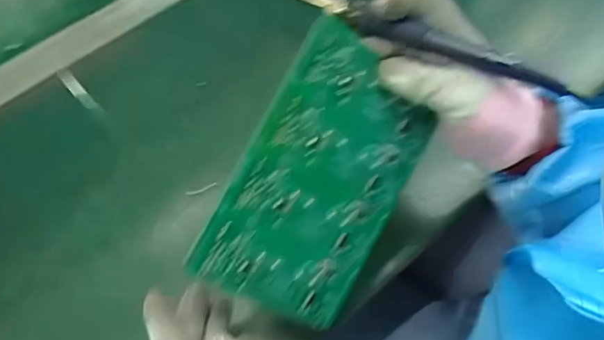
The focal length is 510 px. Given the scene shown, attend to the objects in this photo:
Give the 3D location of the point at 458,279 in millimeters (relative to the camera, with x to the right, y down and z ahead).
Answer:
(177, 124, 580)

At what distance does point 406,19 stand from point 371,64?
3.6cm

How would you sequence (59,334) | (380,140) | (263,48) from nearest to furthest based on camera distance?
(380,140) → (59,334) → (263,48)

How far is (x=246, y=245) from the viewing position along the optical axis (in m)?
0.33

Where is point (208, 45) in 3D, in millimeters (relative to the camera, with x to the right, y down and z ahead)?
(-104, -139, 578)

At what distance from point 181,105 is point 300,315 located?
28.5 centimetres

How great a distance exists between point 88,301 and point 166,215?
99 mm

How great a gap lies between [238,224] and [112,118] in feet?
0.83

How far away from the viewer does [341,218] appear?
1.171 ft

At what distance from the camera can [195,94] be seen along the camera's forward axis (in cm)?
55.4

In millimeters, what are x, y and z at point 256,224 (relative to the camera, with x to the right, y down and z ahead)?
(-29, 35, 331)

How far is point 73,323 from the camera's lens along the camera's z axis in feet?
1.45

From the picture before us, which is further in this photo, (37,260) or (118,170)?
(118,170)

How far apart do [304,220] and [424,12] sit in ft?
0.52

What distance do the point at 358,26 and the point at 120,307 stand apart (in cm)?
31.0

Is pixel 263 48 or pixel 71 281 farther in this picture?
pixel 263 48

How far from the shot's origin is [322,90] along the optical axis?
1.100 ft

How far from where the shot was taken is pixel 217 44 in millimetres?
582

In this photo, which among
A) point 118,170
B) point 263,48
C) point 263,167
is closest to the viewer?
point 263,167

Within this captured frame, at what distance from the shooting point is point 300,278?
351 mm

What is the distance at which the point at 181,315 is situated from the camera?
1.149 feet

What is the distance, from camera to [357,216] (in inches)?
14.22
